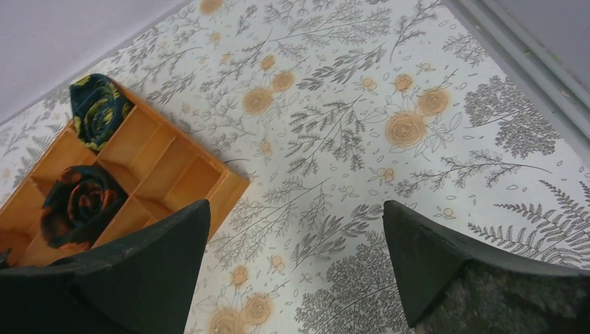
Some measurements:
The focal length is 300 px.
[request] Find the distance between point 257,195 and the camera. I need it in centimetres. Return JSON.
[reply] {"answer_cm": 34.3}
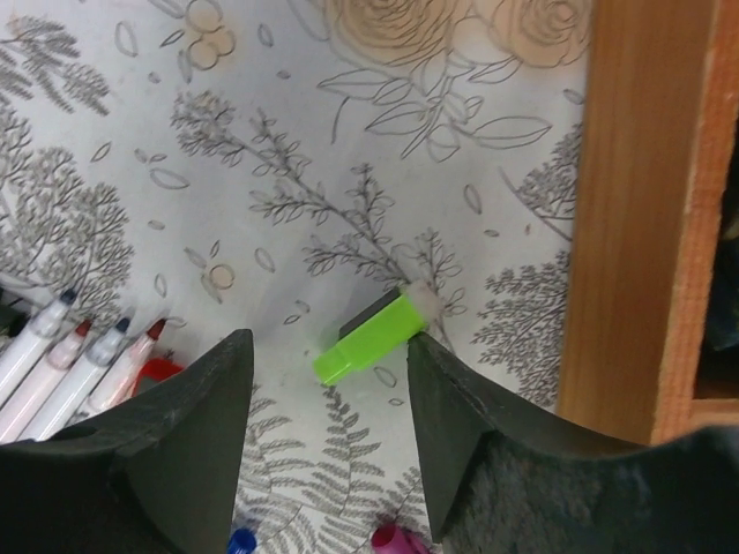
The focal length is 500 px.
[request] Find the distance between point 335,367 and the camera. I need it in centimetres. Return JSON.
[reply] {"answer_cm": 15.0}
